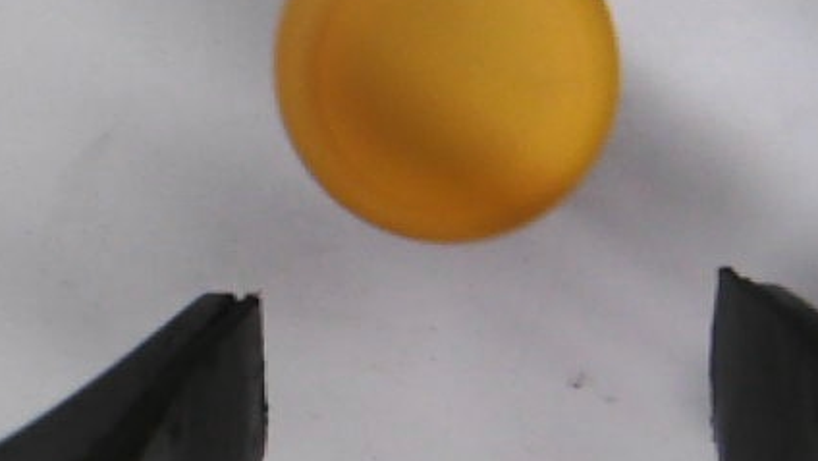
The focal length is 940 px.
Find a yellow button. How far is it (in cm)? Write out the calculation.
Pixel: (448, 74)
Endpoints: (283, 12), (611, 121)
Size in pixels = √((611 − 283)² + (121 − 12)²) = 346 px
True size ≈ 3.8 cm
Depth = focal length × true size / size in pixels = 940 × 3.8 / 346 = 10.3 cm
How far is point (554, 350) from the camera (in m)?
0.20
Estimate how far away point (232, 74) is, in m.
0.18
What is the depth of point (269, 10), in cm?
17.4
